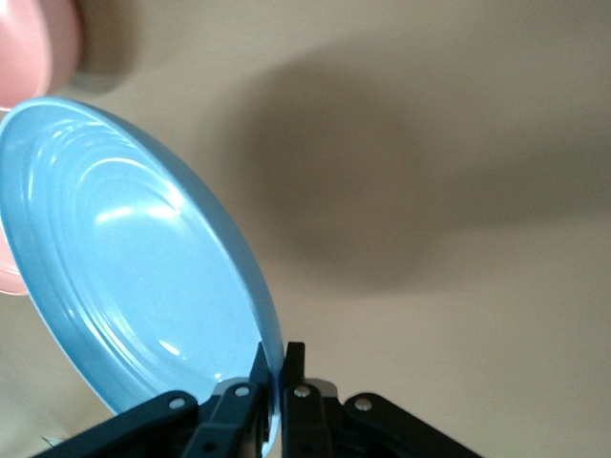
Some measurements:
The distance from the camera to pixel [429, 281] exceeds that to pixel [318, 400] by 0.200 metres.
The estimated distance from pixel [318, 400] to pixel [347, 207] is 0.202 metres.
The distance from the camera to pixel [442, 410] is 0.397 metres.
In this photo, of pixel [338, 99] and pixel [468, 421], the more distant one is pixel [468, 421].
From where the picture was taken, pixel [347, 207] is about 0.301 metres away.
